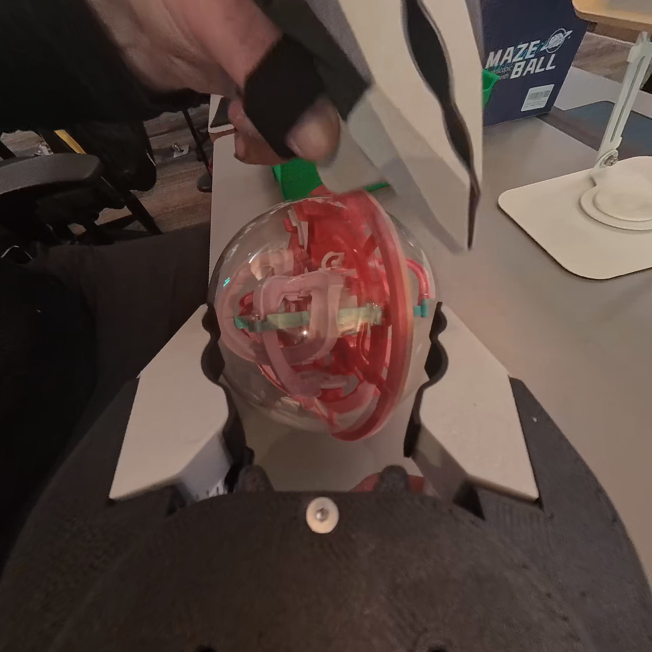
The depth gap between point (186,610) and the farther point (3,84) is 118 mm.
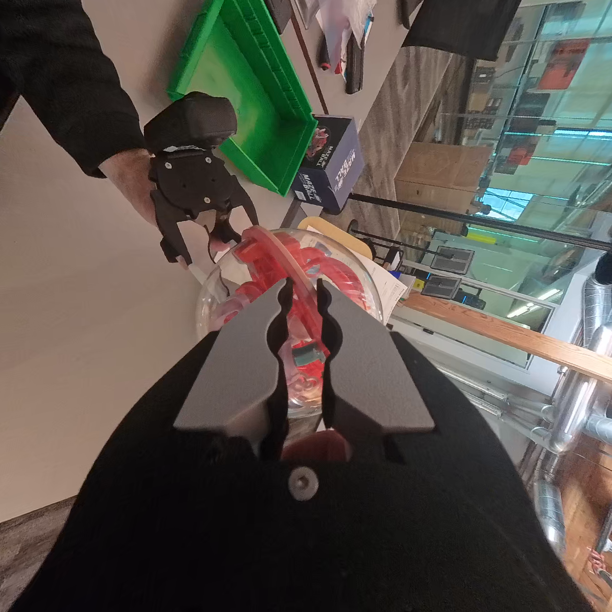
The depth gap between point (437,417) and the farther point (119,0) is 301 mm.
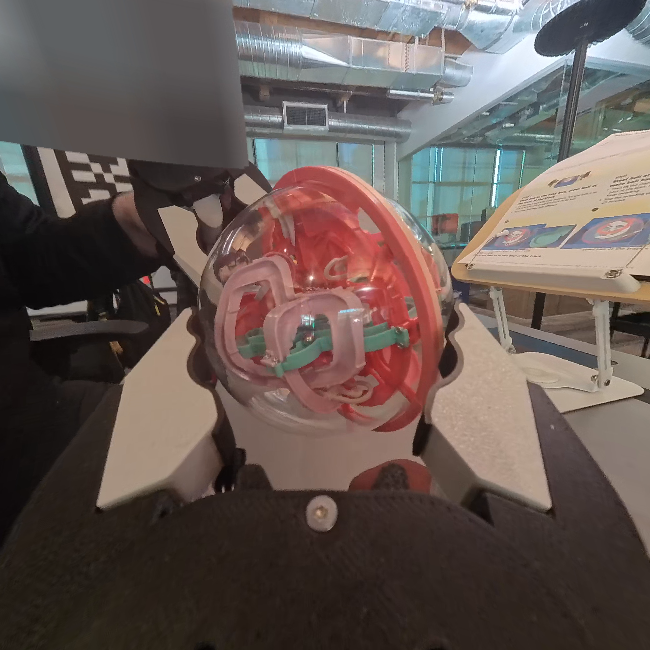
The depth gap between point (55,424) and the farther point (535,350) is 258 mm.
